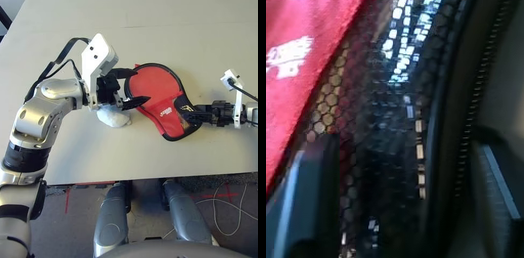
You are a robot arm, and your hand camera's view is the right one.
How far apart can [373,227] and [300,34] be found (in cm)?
7.5

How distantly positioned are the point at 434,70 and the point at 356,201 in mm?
42

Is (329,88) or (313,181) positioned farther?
(329,88)

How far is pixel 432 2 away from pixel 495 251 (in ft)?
0.219

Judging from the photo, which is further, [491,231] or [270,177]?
[270,177]

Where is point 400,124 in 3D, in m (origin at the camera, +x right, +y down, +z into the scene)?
(0.001, -0.001, 0.110)

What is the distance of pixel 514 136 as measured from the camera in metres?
0.121

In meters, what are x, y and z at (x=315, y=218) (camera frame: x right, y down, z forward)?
(-0.017, 0.019, 0.085)

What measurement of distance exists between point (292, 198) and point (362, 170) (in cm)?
2.8

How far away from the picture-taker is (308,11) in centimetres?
14.4

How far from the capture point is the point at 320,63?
0.134 metres

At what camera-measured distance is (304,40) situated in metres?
0.142

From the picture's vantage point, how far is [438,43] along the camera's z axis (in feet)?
0.348

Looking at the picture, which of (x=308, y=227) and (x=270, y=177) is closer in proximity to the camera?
(x=308, y=227)

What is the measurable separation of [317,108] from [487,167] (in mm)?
60

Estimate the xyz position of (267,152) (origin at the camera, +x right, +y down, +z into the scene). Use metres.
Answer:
(-0.046, 0.008, 0.147)

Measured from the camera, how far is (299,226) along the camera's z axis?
0.083 meters

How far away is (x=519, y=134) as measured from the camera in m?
0.120

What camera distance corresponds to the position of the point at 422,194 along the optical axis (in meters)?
0.107

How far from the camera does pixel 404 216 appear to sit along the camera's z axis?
0.357ft

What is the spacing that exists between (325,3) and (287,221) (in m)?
0.083
